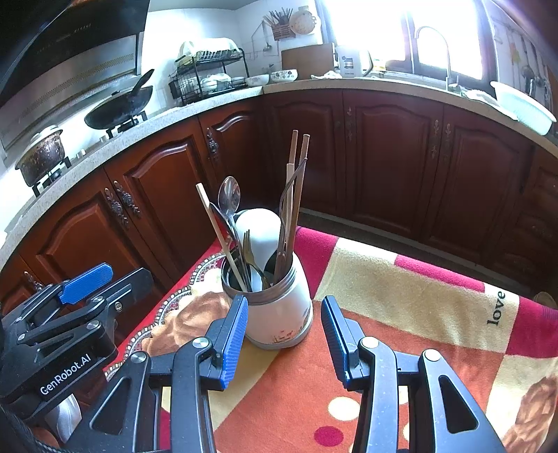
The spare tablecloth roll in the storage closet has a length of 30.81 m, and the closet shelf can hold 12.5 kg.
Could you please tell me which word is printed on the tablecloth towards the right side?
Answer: The word "love"
what's the real distance the white utensil holder @ (279, 314) to the white ladle @ (260, 227)
I need it in millimeters. No need to be exact. Use a full sentence.
Answer: Between the white utensil holder @ (279, 314) and the white ladle @ (260, 227), the distance is 94 mm.
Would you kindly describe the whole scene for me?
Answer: This is a kitchen with dark reddish-brown wooden cabinets beneath a curved countertop, with a stove on the left and a bright window at the back. In front, a white container filled with chopsticks, spoons and other utensils stands on a colourful tablecloth. Black gripper arms with blue-tipped fingers reach in from the bottom and left.
Of the two, the white utensil holder @ (279, 314) and the surface at (217, 259), which is closest to the camera? Use a full sentence.
Answer: Of the white utensil holder @ (279, 314) and the surface at (217, 259), the lower depth value goes to the white utensil holder @ (279, 314).
what is distance of the surface at (281, 380) to the camera
I need it in millimeters. No need to be exact. Use a full sentence.
Answer: The estimated depth of the surface at (281, 380) from the camera is 239 mm.
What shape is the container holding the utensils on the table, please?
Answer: The container is roughly cylindrical with a round, open top.
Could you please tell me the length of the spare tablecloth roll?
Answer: 30.81 m
